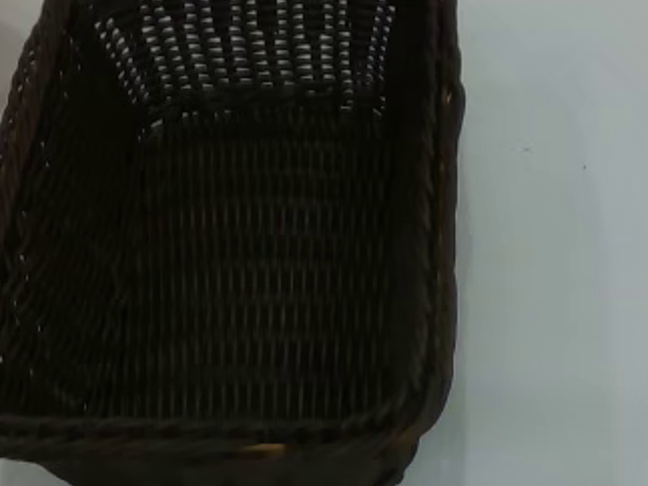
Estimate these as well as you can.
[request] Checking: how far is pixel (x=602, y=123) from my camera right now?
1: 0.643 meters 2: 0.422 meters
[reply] 1: 0.643 meters
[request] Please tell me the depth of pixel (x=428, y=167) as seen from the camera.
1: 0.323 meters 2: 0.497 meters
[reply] 2: 0.497 meters
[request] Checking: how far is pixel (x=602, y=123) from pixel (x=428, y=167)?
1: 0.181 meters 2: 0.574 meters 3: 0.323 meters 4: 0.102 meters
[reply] 1: 0.181 meters
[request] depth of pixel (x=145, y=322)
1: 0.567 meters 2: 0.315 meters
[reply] 1: 0.567 meters
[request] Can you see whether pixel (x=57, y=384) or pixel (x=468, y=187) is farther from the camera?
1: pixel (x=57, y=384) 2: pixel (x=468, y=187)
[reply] 2: pixel (x=468, y=187)
